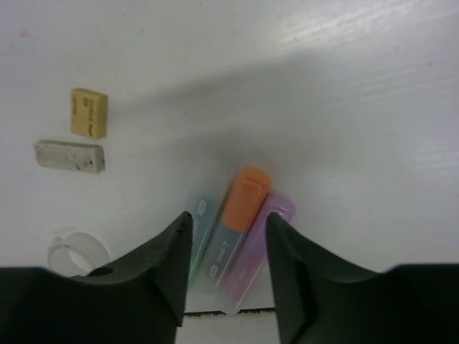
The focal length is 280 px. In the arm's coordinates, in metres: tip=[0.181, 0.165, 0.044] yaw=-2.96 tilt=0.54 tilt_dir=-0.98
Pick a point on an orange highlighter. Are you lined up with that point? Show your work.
Orange highlighter: pixel (252, 184)
Spot straight below the gripper: (244, 188)
Offset right in the image ≈ 0.006 m
Offset up in the image ≈ 0.003 m
Image right, in the arm's axes = (cos(yaw), sin(yaw)) = (cos(-2.96), sin(-2.96)) = (-0.984, -0.181)
Image up, in the arm's axes = (-sin(yaw), cos(yaw)) = (0.181, -0.984)
Move = offset right × image right + offset up × image up = 0.006 × (-0.984, -0.181) + 0.003 × (0.181, -0.984) = (-0.005, -0.004) m
Goal = tip + move = (0.181, 0.165) + (-0.005, -0.004) = (0.176, 0.161) m
Length of the move = √((-0.005)² + (-0.004)²) = 0.006 m
Lined up (within 0.02 m)? 0.006 < 0.02, so yes
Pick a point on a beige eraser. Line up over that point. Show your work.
Beige eraser: pixel (90, 104)
Spot straight below the gripper: (244, 188)
Offset right in the image ≈ -0.107 m
Offset up in the image ≈ 0.053 m
Image right, in the arm's axes = (cos(yaw), sin(yaw)) = (cos(-2.96), sin(-2.96)) = (-0.984, -0.181)
Image up, in the arm's axes = (-sin(yaw), cos(yaw)) = (0.181, -0.984)
Move = offset right × image right + offset up × image up = -0.107 × (-0.984, -0.181) + 0.053 × (0.181, -0.984) = (0.115, -0.033) m
Goal = tip + move = (0.181, 0.165) + (0.115, -0.033) = (0.296, 0.132) m
Length of the move = √(0.115² + (-0.033)²) = 0.120 m
Lined up before the move (within 0.02 m)? 0.120 ≥ 0.02, so no
